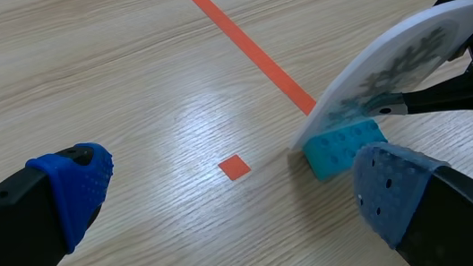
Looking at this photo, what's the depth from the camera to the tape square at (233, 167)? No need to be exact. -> 0.28 metres
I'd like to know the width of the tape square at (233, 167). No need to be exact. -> 0.02 metres
